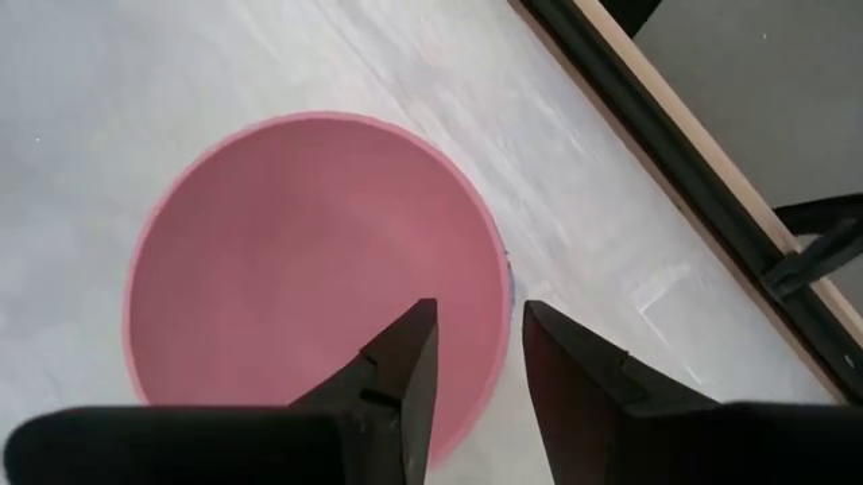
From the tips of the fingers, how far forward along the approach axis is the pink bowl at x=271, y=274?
Roughly 0.105 m
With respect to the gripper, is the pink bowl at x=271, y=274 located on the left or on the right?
Left
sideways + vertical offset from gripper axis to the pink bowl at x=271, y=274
Left by 0.093 m / down by 0.035 m
